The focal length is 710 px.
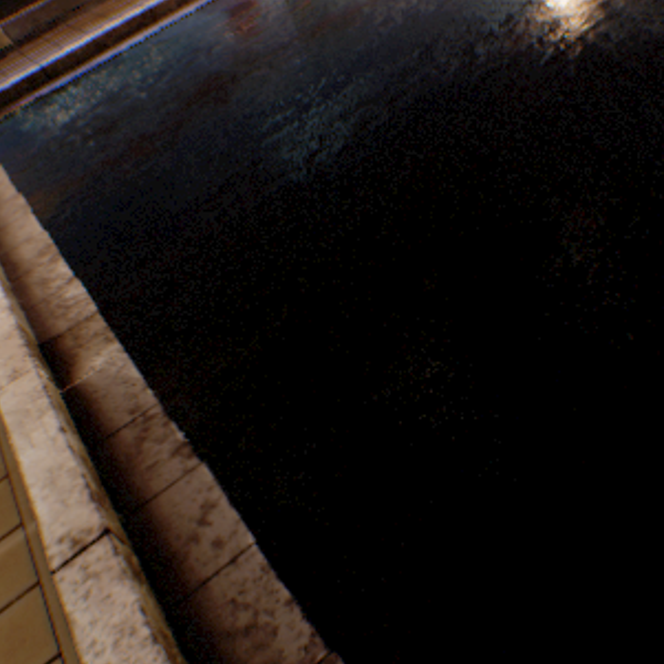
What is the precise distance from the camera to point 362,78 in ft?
17.9

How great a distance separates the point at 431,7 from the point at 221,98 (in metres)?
1.95

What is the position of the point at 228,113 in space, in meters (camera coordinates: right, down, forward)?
(-0.82, -1.78, 6.00)

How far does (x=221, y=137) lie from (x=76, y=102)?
325 cm

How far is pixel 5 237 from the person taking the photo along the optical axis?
228 inches

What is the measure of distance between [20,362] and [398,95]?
2979mm

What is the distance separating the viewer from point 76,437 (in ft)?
10.6

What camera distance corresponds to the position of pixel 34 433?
3.24 meters

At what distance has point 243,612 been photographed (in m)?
2.33

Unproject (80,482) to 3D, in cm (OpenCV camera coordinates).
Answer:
(-97, 60, 285)

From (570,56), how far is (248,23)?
448 cm

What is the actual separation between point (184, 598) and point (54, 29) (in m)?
10.2

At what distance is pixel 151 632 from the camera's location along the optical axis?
2177 millimetres

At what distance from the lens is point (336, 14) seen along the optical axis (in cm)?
691

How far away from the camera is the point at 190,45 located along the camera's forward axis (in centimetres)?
808

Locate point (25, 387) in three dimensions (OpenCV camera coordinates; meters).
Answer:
(-1.47, 0.28, 3.56)

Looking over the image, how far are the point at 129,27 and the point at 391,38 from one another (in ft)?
15.6

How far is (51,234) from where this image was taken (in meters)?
5.50
